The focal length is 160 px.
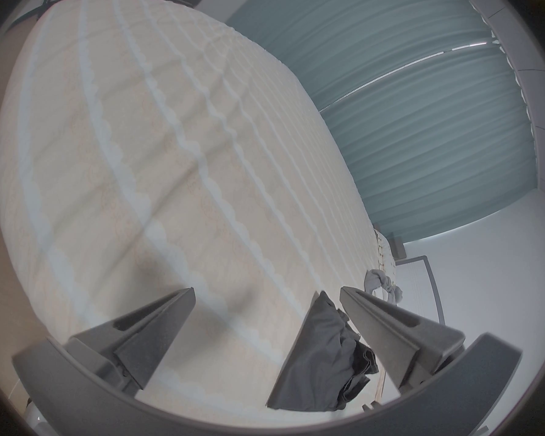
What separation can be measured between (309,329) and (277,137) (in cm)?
35.9

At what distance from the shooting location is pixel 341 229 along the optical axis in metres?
0.478

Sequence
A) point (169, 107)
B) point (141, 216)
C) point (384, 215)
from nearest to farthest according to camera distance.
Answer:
point (141, 216) → point (169, 107) → point (384, 215)

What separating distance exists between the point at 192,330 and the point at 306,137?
0.549 m

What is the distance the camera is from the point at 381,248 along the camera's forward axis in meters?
1.176

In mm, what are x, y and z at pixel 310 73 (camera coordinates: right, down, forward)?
(375, -1345, 1136)

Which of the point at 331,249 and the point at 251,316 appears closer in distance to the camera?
the point at 251,316

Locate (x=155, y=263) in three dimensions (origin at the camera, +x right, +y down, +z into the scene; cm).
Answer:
(-8.8, 3.5, 10.0)

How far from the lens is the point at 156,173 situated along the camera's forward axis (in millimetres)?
116

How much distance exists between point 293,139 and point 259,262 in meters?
0.337

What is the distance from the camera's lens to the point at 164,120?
5.13 inches

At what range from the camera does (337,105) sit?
1211 mm

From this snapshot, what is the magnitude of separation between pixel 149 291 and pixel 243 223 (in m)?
0.117

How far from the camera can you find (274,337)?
166 mm

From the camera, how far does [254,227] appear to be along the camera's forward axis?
19.5cm

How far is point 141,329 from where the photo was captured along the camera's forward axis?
0.043m

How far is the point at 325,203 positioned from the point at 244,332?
0.363 metres

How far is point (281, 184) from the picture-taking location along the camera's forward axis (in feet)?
0.893

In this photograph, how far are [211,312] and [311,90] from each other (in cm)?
175.0

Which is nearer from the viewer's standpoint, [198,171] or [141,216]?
[141,216]

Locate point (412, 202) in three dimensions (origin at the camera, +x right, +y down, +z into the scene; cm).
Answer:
(144.5, -14.9, 131.7)

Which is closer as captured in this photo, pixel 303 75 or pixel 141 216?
pixel 141 216

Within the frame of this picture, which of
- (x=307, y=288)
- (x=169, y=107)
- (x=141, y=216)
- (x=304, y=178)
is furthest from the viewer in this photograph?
(x=304, y=178)
